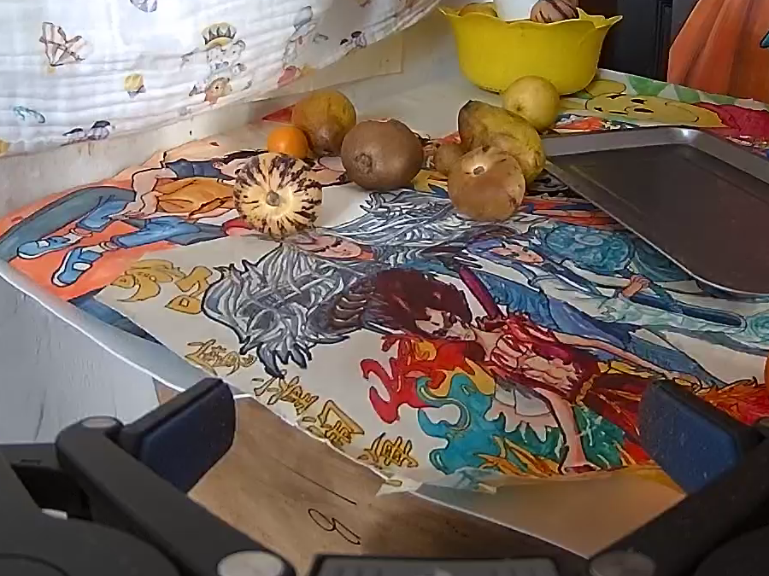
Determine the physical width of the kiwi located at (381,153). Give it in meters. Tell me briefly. Roughly 0.057 metres.
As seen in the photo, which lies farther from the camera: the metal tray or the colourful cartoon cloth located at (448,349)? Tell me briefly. The farther one is the metal tray.
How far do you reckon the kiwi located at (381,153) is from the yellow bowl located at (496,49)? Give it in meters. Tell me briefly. That's roughly 0.327 metres.
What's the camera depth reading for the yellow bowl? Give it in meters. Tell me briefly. Roughly 0.691 metres from the viewpoint.
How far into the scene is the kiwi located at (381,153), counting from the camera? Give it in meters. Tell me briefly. 0.421 metres.
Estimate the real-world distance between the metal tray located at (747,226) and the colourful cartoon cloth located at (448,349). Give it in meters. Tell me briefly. They're about 0.249 metres apart.
